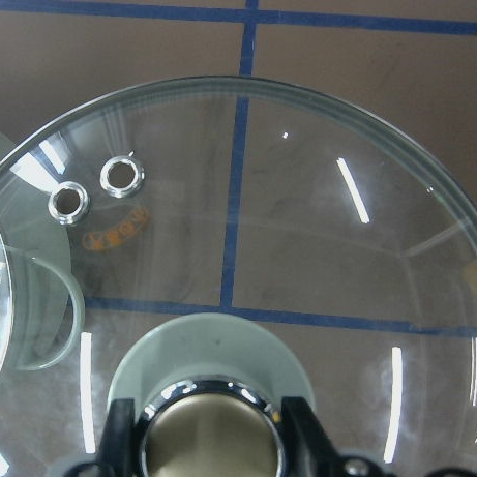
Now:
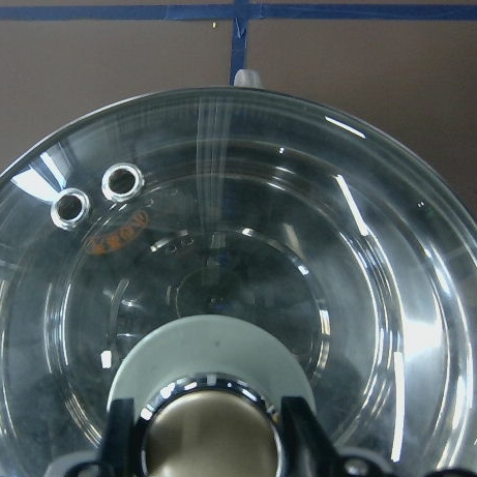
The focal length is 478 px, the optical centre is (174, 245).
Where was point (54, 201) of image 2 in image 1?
moved
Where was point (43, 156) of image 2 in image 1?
moved
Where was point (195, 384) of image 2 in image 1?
moved
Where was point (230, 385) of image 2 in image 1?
moved
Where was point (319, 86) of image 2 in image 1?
[12, 68]
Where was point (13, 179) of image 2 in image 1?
moved
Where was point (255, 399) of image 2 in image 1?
moved
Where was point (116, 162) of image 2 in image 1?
moved
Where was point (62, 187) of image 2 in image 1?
moved
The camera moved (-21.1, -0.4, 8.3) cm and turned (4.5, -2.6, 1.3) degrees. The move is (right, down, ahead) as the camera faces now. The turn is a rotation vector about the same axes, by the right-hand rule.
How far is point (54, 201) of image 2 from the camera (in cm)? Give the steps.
In image 1: it moved, so can't triangulate
Depth ≈ 20.6 cm
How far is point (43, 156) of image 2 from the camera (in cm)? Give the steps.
In image 1: it moved, so can't triangulate
Depth ≈ 19.1 cm
